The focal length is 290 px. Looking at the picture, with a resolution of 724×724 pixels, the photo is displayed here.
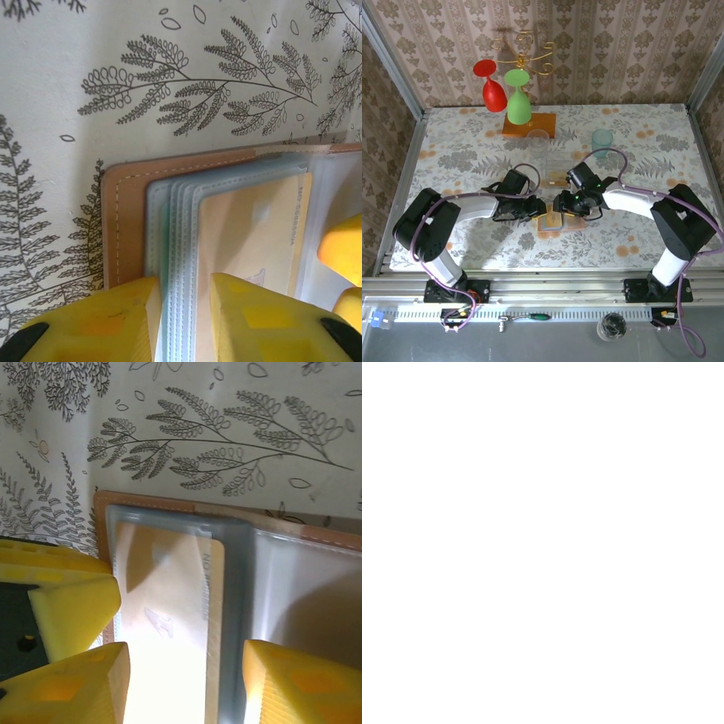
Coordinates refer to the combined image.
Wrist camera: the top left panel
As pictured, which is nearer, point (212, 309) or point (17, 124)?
point (17, 124)

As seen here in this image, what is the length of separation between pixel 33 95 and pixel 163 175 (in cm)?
3.9

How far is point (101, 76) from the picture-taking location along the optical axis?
68mm

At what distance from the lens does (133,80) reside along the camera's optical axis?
2.90 inches

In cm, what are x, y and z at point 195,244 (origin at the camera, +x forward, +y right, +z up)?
(8.9, 0.4, -1.9)

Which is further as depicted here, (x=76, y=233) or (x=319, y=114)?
(x=319, y=114)

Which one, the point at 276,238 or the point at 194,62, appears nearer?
the point at 194,62

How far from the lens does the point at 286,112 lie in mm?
122

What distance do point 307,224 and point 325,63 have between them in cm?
7.2

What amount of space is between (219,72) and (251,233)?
56 mm

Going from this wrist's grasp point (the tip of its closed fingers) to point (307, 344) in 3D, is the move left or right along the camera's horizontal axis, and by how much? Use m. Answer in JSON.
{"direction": "right", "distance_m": 0.024}

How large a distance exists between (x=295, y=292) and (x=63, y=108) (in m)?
0.131

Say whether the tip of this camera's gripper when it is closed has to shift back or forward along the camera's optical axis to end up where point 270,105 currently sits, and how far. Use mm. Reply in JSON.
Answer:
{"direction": "forward", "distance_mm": 20}

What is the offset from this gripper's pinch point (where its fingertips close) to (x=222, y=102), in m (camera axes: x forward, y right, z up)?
(0.002, 0.012, 0.060)

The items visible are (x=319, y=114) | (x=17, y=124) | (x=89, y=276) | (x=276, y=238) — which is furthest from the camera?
(x=319, y=114)

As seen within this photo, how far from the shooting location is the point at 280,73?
111mm

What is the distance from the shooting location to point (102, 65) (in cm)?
6.8

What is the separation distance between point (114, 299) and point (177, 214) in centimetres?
2.8

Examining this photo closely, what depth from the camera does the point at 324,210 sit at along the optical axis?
0.137m

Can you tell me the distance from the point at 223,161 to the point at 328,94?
0.077 meters

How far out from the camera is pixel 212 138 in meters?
0.098

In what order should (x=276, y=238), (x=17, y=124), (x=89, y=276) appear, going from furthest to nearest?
(x=276, y=238) → (x=89, y=276) → (x=17, y=124)

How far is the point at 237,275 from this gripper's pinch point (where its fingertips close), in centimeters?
2.4

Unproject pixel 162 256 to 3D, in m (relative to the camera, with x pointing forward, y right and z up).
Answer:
(0.090, -0.006, -0.023)

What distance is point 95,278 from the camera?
0.085 metres

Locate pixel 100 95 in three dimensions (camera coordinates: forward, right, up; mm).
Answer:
(69, -19, 20)

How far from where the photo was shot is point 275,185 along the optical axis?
0.350ft
